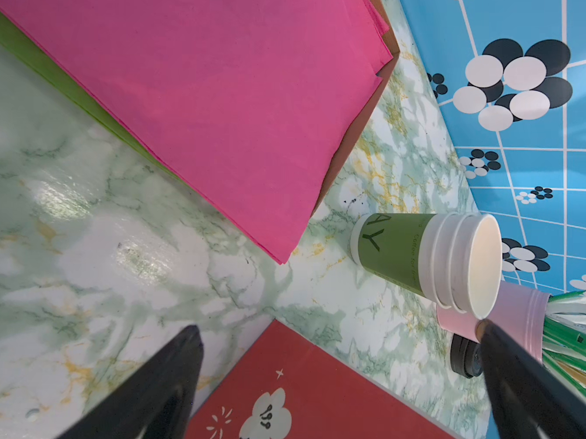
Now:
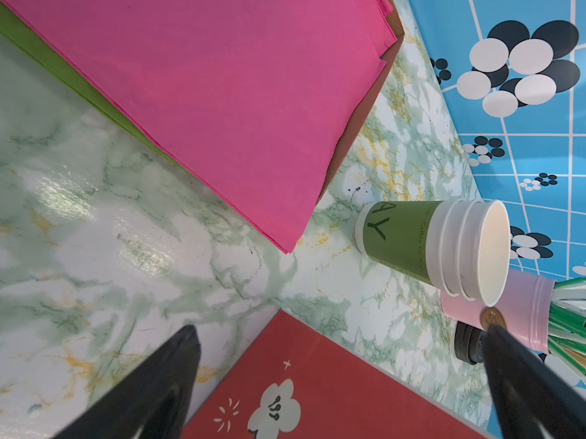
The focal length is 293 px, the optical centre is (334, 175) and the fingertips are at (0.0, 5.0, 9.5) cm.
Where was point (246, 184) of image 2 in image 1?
[242, 197]
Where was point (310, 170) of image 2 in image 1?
[305, 183]
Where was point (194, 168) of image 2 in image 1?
[193, 182]
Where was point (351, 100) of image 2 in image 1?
[348, 114]
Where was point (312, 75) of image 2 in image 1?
[309, 91]
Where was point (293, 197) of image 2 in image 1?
[287, 209]
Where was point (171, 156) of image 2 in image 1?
[171, 170]
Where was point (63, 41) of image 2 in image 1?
[73, 64]
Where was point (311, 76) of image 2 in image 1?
[308, 92]
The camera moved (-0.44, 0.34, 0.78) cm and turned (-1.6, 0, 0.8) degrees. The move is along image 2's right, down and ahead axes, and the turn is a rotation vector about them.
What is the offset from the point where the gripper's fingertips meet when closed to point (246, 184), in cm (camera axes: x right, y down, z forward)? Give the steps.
Match in image 1: (242, 197)
Lens distortion: small
Corrected for the turn = (242, 197) rotated by (1.6, 0, -0.8) degrees = (242, 190)
Shift in y = 190 - 184 = 6 px, too small to triangulate
Depth: about 17.3 cm
Right of the camera = (x - centre x) * depth / focal length = (246 - 334) * 17.3 / 293 = -5.2 cm
Down from the camera = (y - centre y) * depth / focal length = (184 - 175) * 17.3 / 293 = 0.5 cm
From the fingertips = (right, down, depth) - fingertips = (-5.2, 0.5, 17.3) - (0.0, 5.0, 9.5) = (-5.2, -4.5, 7.8) cm
Is that point where the fingertips would close? no
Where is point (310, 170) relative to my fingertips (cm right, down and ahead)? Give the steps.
Match in image 1: (305, 183)
Lens distortion: small
Corrected for the turn = (305, 183) rotated by (1.6, 0, -0.8) degrees = (305, 175)
Shift in x = 305 - 310 = -5 px, too small to triangulate
Depth: about 22.1 cm
Right of the camera = (x - centre x) * depth / focal length = (310 - 334) * 22.1 / 293 = -1.8 cm
Down from the camera = (y - centre y) * depth / focal length = (170 - 175) * 22.1 / 293 = -0.4 cm
From the fingertips = (right, down, depth) - fingertips = (-1.8, -0.4, 22.1) - (0.0, 5.0, 9.5) = (-1.8, -5.4, 12.6) cm
Is that point where the fingertips would close? no
